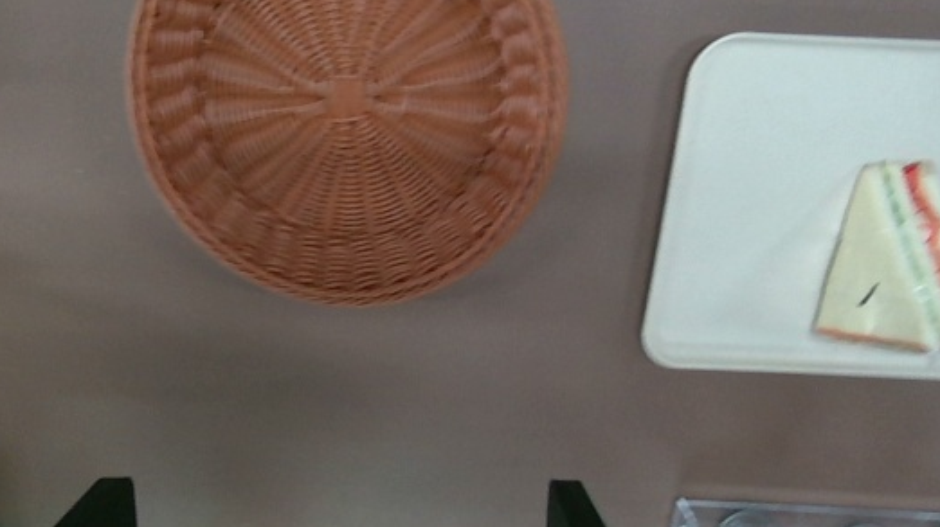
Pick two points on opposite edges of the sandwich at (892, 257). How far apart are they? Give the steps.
Actual span ≈ 13.8 cm
Edges: (892, 162), (892, 346)
Span in the image = 346 - 162 = 184 px
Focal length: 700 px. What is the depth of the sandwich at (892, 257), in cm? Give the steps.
Distance from the camera = focal length · actual span / span in the image = 700 · 13.8 / 184 = 52.5 cm
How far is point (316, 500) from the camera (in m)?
0.652
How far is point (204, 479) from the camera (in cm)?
64.7
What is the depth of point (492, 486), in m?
0.641
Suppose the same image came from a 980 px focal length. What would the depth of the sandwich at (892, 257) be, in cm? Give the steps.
Distance from the camera = focal length · actual span / span in the image = 980 · 13.8 / 184 = 73.5 cm
